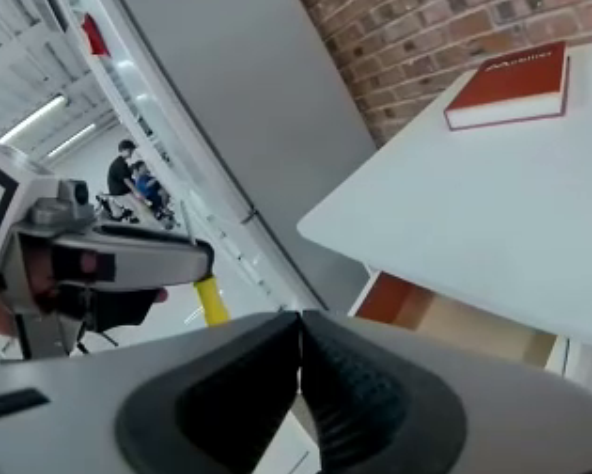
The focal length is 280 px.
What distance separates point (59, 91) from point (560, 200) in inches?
202.14

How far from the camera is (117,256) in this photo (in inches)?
6.70

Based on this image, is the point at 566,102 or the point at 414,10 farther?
the point at 414,10

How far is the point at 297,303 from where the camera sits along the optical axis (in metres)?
0.939

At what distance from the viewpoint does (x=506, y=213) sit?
22.2 cm

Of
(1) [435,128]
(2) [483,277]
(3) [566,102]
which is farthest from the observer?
(1) [435,128]

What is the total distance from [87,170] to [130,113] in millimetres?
5244

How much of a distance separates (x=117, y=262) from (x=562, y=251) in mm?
307

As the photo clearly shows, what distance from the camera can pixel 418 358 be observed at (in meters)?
0.071

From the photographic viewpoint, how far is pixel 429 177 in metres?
0.335

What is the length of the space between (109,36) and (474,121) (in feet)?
2.857

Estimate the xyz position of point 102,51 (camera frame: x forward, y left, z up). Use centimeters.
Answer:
(66.5, 61.9, 54.2)

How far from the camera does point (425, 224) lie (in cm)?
27.7

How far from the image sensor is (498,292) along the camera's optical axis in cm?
17.8

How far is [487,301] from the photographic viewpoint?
0.587ft

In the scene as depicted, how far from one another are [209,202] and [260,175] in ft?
0.768

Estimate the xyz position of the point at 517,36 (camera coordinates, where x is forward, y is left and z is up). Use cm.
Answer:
(41.7, -49.1, 41.1)

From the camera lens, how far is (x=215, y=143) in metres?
0.679

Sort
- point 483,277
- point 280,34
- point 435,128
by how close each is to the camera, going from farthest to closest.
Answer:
point 280,34, point 435,128, point 483,277

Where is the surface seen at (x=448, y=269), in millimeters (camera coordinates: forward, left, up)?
(220, -124, -31)

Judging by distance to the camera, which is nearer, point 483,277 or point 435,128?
point 483,277

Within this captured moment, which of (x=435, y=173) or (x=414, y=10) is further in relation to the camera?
(x=414, y=10)

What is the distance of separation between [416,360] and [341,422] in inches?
1.40
